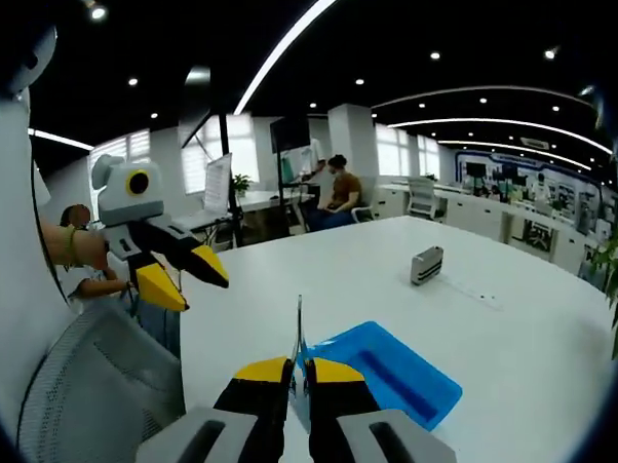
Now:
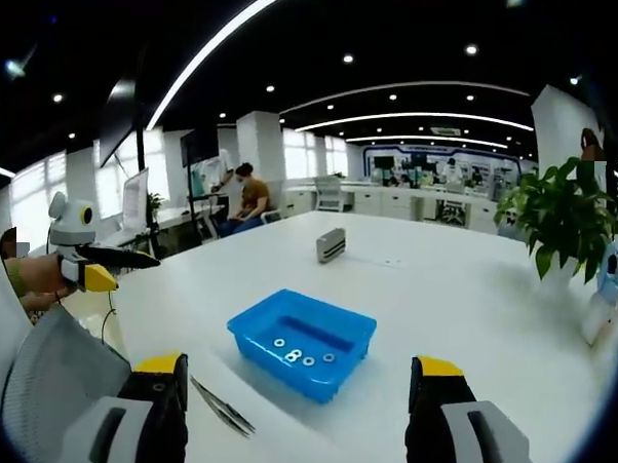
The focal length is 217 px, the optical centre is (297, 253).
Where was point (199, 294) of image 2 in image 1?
[273, 299]
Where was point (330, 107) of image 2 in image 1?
[421, 105]
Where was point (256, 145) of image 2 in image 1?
[348, 137]
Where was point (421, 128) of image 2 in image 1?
[511, 137]
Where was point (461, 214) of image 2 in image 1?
[546, 238]
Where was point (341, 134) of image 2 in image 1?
[433, 135]
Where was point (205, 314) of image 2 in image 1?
[275, 327]
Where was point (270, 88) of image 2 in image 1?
[359, 82]
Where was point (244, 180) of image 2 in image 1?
[337, 172]
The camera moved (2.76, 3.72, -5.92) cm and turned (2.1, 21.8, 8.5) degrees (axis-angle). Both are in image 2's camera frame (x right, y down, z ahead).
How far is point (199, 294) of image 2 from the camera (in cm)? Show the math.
Same point in image 1: (273, 299)
Lens distortion: too large to triangulate
Estimated depth ≈ 45.0 cm
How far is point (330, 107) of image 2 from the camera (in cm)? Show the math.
Same point in image 1: (421, 105)
Lens distortion: too large to triangulate
Estimated depth ≈ 376.1 cm
